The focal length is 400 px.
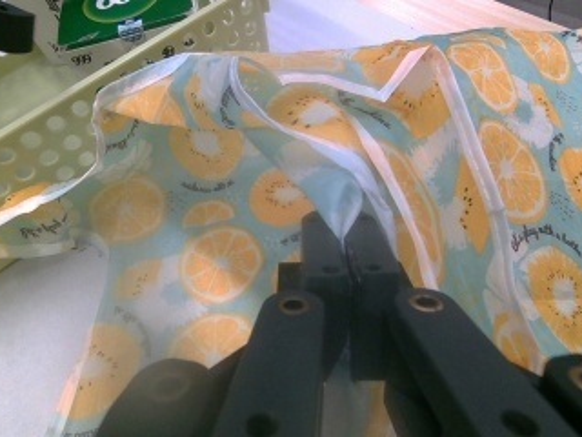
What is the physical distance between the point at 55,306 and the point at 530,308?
259 millimetres

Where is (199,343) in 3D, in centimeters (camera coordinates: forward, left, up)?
(20.6, 4.8, -6.5)

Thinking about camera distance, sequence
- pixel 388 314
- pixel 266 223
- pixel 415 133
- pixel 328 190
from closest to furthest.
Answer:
pixel 388 314 → pixel 328 190 → pixel 415 133 → pixel 266 223

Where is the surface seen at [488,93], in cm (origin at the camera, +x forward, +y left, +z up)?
(23.3, -11.8, 7.5)

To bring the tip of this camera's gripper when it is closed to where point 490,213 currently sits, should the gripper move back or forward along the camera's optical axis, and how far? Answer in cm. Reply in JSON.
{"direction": "forward", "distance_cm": 7.7}

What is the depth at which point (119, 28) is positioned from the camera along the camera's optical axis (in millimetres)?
236

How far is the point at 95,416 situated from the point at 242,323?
0.082m

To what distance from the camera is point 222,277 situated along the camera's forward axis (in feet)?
0.730

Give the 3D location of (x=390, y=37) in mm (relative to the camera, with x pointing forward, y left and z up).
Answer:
(319, -81, 147)

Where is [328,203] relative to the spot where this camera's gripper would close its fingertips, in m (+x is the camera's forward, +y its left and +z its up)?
(0.001, 0.001, 0.011)

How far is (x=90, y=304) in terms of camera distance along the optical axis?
230 mm

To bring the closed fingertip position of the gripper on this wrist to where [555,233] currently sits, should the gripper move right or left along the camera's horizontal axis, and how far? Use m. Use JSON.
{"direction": "right", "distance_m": 0.133}

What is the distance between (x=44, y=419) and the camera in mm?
202

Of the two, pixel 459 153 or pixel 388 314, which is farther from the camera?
pixel 459 153

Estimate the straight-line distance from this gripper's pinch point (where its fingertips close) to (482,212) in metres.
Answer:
0.113

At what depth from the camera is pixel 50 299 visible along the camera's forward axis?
0.774 feet

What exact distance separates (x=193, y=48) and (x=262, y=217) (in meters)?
0.111

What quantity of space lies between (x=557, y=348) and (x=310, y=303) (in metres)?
0.168

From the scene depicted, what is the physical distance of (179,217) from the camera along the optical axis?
0.786 feet

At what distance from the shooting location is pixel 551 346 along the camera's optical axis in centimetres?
18.1

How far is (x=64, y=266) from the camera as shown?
245 millimetres

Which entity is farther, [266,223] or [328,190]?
[266,223]

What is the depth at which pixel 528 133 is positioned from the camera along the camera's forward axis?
23.0 cm

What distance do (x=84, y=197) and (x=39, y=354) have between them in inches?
3.59

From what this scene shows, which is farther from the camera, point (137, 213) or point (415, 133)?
point (137, 213)

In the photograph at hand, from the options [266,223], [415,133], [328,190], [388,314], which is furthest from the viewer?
[266,223]
